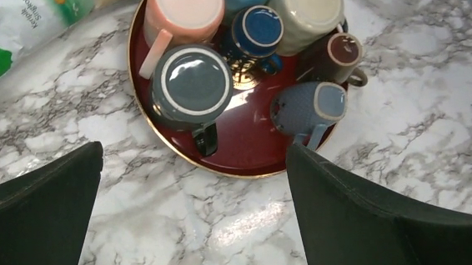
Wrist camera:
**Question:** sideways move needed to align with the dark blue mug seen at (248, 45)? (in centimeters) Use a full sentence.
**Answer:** Measured left/right from the fingertips, the dark blue mug seen at (248, 45) sits 5.3 cm to the right.

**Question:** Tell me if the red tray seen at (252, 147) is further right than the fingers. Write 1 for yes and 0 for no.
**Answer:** 1

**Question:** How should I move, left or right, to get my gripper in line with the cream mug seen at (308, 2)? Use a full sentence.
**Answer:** The lateral correction needed for the cream mug seen at (308, 2) is to the right.

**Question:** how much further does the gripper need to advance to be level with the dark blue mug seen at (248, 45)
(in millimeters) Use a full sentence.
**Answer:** Projected onto the approach axis, the distance from the fingertips to the dark blue mug seen at (248, 45) comes to 211 mm.

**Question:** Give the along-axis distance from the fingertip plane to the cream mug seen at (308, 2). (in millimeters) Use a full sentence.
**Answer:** Along the tool axis, the cream mug seen at (308, 2) sits beyond the tool tip by 264 mm.

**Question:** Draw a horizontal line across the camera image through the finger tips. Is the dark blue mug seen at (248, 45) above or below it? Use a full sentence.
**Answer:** In the camera image, the dark blue mug seen at (248, 45) is above the finger tips.

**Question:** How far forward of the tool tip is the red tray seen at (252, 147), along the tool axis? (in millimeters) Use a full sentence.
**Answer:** Counting only the direction the gripper points, the red tray seen at (252, 147) is ahead of the jaw tips by 154 mm.

